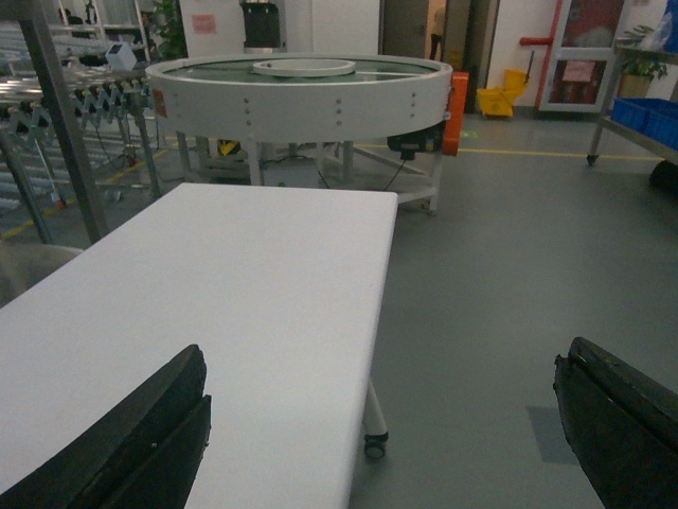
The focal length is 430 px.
what is distance of the point at 257,177 to the camera
1903mm
Would the point at 375,243 be farther from the viewpoint than the point at 49,392? Reply YES or NO.
YES
depth from camera for the point at 203,441
99mm
Please report the distance between the lens and the point at 225,473.
349mm
Which is the more faraway one, the point at 93,220 or the point at 130,238?
The point at 93,220
If you measured straight from the point at 225,473 to the point at 257,177 with a ruler, what would you get?
1679mm
